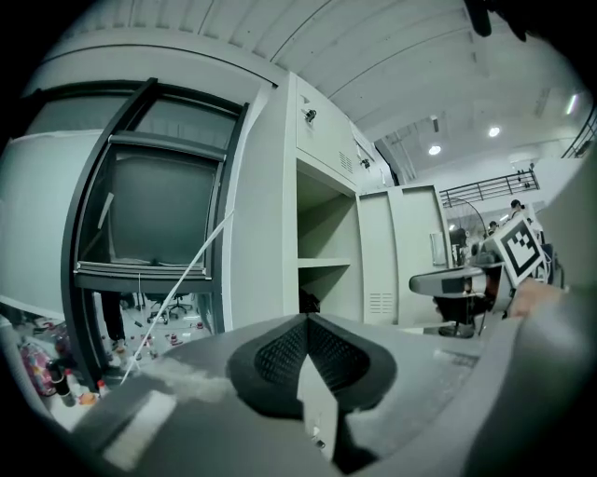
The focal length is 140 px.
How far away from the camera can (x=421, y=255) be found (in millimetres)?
316

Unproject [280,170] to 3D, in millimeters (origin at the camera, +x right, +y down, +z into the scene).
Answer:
(-38, -130, 246)

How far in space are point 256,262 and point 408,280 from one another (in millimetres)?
387

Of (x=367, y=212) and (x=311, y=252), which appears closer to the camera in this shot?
(x=367, y=212)

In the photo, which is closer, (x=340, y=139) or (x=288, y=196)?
(x=288, y=196)

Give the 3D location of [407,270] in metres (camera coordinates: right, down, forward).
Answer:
(0.290, 0.083, 0.325)

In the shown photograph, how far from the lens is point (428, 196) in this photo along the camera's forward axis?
31.4 centimetres

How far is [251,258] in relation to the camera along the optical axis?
30.8 cm

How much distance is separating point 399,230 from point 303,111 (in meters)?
0.43

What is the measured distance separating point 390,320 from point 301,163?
0.47m

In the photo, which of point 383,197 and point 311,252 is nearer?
point 383,197

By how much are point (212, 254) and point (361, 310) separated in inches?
30.00

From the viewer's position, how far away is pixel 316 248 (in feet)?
1.80

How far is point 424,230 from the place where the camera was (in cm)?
31.8

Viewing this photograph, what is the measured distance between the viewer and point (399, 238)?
343mm

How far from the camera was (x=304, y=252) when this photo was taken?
0.60 m

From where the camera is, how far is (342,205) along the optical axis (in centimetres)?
46.6

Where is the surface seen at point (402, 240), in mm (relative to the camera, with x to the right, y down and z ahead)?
(281, 2, 339)

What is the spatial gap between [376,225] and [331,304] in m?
0.30

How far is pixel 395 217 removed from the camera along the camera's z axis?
1.160 feet

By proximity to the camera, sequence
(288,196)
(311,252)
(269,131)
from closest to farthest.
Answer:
(288,196) → (269,131) → (311,252)

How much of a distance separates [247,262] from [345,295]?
32.1cm

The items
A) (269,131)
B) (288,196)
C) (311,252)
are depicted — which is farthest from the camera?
(311,252)
